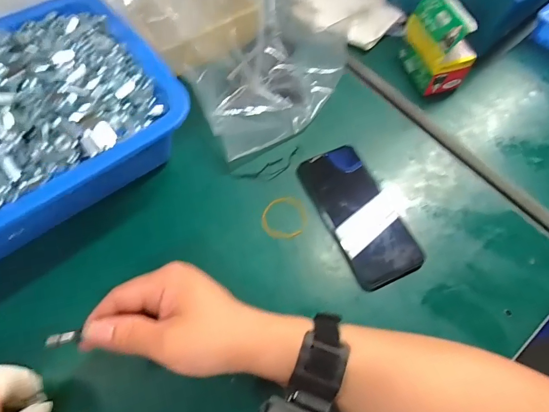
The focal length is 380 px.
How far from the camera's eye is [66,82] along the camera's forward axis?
0.344 meters

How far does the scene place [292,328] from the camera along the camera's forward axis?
0.298 meters

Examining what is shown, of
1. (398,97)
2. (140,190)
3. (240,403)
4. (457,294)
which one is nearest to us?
(240,403)

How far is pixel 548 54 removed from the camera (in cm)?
52.5

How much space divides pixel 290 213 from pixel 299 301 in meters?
0.090

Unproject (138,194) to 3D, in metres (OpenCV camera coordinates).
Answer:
(-0.146, -0.013, 0.418)

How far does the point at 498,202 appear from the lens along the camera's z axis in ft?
1.354

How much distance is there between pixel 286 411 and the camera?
0.281m

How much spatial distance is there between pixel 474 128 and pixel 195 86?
33.4 cm

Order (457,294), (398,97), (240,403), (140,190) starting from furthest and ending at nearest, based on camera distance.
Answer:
1. (398,97)
2. (140,190)
3. (457,294)
4. (240,403)

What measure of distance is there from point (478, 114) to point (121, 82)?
1.385 ft

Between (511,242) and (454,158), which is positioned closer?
(511,242)

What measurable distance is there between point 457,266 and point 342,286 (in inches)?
4.69

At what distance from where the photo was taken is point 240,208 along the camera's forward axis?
1.382ft

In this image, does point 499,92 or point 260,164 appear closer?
point 260,164

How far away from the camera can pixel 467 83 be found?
1.641 ft

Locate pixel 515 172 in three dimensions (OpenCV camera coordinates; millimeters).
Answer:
(288, -40, 447)

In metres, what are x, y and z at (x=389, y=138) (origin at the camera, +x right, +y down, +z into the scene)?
(0.138, -0.081, 0.451)

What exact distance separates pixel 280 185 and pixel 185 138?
119 millimetres

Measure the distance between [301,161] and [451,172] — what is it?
17.5 cm

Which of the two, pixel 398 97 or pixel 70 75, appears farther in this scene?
pixel 398 97

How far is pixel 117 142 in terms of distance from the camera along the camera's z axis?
0.339 metres

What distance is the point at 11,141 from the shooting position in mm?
316
